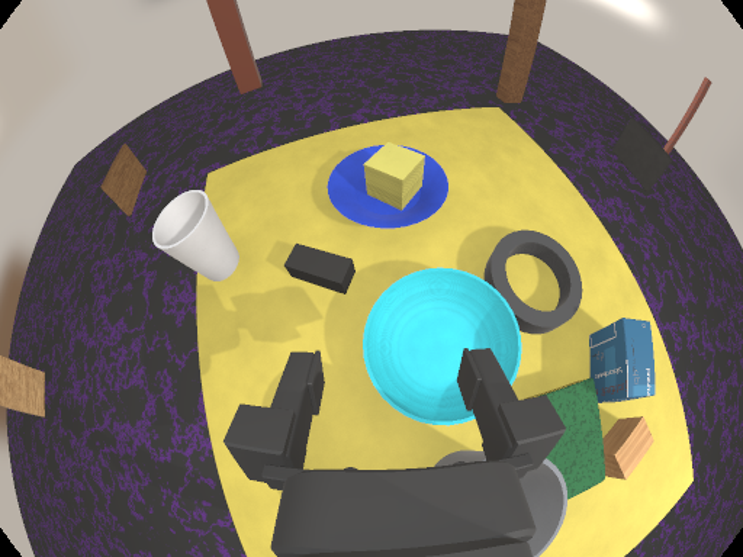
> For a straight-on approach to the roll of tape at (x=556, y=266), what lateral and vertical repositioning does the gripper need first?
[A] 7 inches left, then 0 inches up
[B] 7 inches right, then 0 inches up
[B] 7 inches right, then 0 inches up
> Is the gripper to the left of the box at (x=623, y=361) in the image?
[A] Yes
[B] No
[A] Yes
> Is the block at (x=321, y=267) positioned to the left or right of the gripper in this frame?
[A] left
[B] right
[A] left
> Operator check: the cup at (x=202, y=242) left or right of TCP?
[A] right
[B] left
[B] left
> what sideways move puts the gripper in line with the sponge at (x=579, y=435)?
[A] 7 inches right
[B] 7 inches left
[A] 7 inches right
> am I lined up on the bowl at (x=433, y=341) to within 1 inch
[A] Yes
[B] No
[B] No
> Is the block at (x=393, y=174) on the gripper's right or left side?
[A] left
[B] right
[B] right
